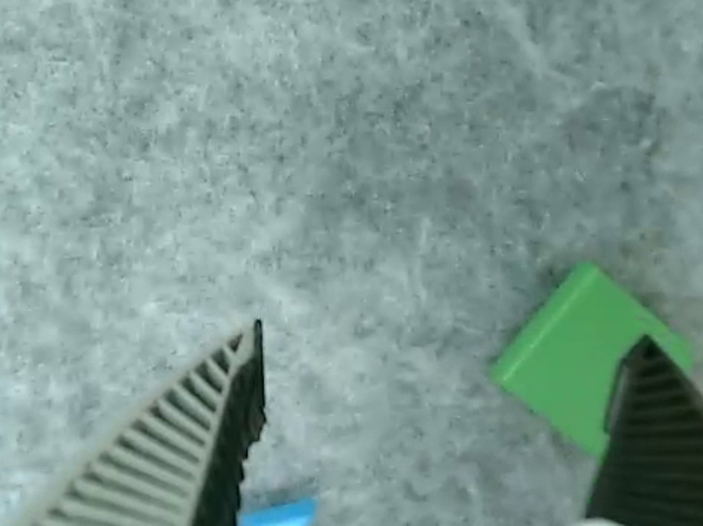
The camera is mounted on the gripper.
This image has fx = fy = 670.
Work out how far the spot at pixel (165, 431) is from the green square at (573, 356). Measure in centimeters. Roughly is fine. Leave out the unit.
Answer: 9
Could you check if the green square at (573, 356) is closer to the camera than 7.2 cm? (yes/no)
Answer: no
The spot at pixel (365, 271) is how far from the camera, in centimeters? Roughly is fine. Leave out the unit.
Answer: 15
